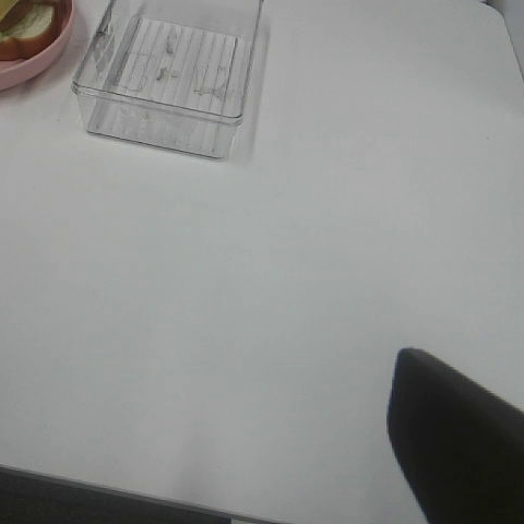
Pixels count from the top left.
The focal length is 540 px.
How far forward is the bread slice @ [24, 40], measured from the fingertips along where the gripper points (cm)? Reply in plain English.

The bread slice @ [24, 40] is 40.0 cm ahead.

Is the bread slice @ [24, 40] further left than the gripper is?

Yes

